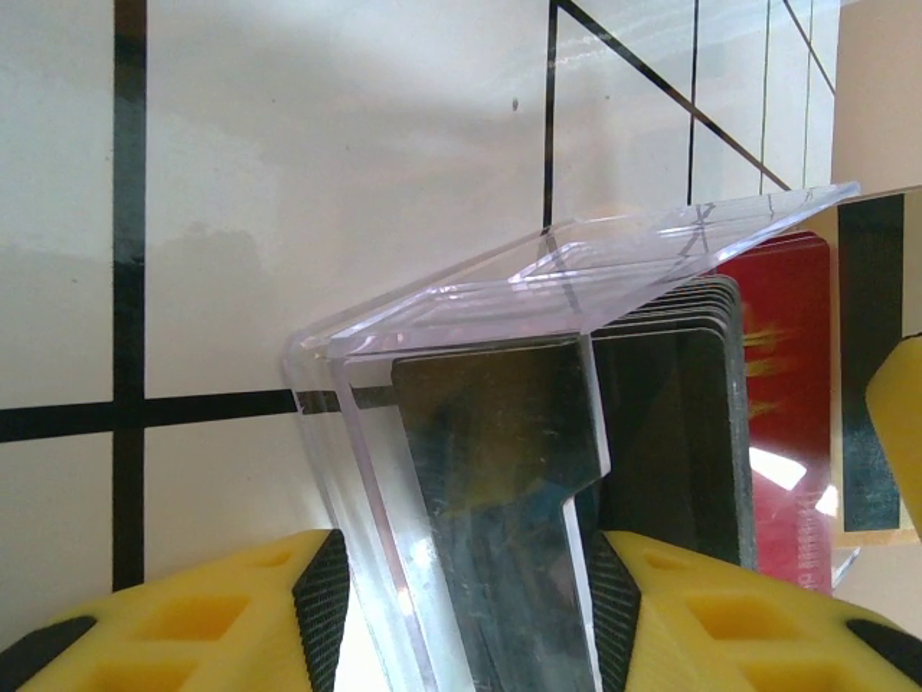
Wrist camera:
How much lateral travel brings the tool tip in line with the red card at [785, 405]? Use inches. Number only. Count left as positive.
-2.5
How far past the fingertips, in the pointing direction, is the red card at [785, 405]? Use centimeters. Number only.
2.6
